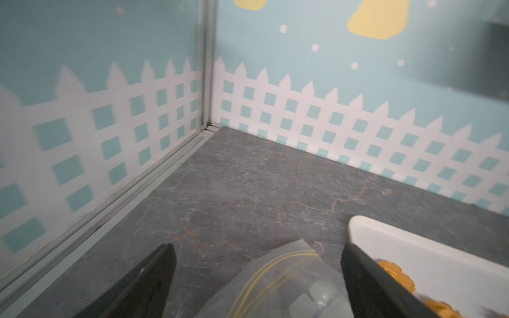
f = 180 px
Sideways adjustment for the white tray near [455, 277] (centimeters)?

28.4 to the right

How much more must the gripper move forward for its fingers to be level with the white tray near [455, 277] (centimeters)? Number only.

9.0

